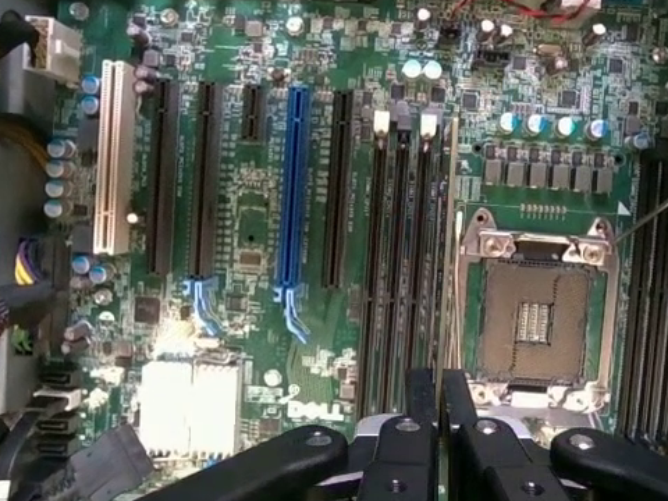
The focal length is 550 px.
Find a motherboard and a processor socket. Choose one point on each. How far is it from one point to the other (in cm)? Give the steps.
Motherboard: pixel (238, 237), depth ≈ 25.5 cm
Processor socket: pixel (530, 322), depth ≈ 25.7 cm
Offset in the image plane ≈ 14.2 cm
Depth offset = 25.7 - 25.5 = 0.2 cm
Total distance = sqrt(offset in the image plane^2 + depth offset^2) = sqrt(14.2^2 + 0.2^2) = 14.2 cm
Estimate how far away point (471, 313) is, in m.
0.257
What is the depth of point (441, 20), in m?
0.251
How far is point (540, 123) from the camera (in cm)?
24.7
